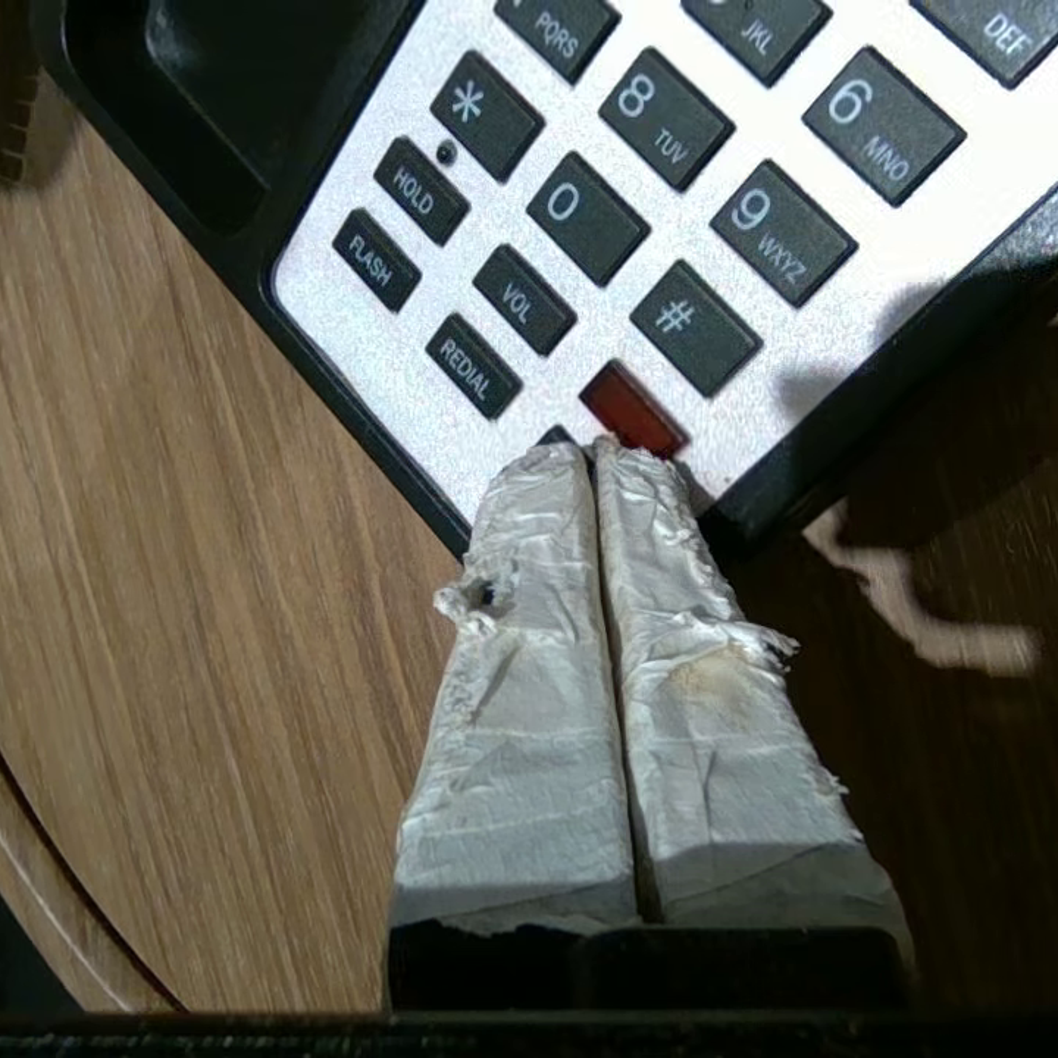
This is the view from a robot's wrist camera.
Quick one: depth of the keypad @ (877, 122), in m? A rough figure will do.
Approximately 0.11 m
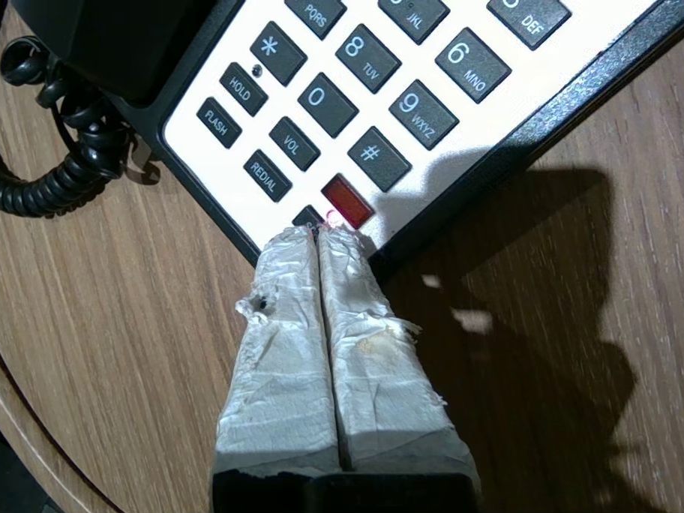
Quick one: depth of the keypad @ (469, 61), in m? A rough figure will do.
Approximately 0.11 m
